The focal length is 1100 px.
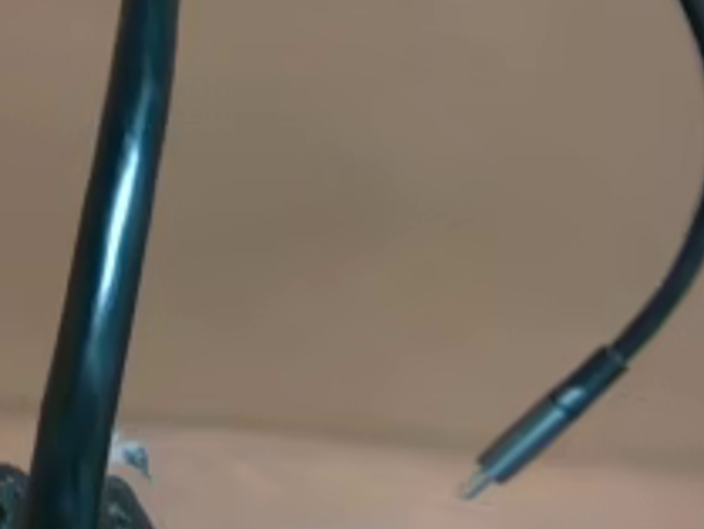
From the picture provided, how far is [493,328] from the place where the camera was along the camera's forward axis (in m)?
0.689

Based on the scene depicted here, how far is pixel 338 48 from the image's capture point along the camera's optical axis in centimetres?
51.7

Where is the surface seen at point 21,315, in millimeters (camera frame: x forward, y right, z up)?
(648, -199, -33)

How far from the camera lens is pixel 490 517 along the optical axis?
745 mm

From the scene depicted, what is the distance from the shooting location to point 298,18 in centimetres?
50.2

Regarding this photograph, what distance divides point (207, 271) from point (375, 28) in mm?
189

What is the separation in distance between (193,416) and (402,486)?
0.455ft

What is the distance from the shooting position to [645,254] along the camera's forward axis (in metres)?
0.648

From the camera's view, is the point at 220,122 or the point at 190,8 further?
the point at 220,122

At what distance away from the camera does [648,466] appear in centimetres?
79.7

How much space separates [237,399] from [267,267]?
13.1 centimetres

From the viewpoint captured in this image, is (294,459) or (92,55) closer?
(92,55)

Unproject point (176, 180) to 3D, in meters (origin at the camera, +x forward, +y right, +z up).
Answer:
(0.574, -0.092, 0.044)

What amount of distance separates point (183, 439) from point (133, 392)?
0.047 metres

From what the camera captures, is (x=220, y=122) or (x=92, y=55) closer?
(x=92, y=55)

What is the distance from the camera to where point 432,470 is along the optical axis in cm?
76.0

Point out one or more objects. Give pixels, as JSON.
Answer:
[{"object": "metal plug", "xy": [537, 443]}]

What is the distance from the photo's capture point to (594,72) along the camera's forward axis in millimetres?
545
